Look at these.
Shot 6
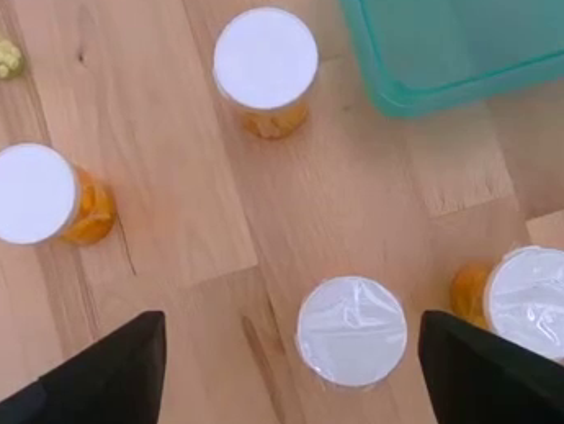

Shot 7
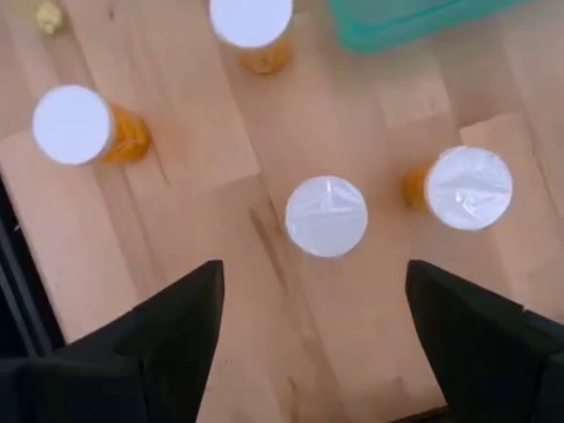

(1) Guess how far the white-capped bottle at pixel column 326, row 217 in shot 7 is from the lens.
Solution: The distance between the lens and the white-capped bottle at pixel column 326, row 217 in shot 7 is 0.202 m.
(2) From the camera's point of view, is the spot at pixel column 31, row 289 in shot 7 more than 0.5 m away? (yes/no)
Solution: no
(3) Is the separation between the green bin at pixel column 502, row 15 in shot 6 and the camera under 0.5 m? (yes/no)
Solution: yes
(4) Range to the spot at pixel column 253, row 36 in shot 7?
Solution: The camera is separated from the spot at pixel column 253, row 36 in shot 7 by 0.201 m.
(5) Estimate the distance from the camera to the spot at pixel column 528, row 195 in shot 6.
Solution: The camera is separated from the spot at pixel column 528, row 195 in shot 6 by 0.282 m.
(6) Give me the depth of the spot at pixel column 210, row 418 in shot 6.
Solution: The spot at pixel column 210, row 418 in shot 6 is at a depth of 0.271 m.
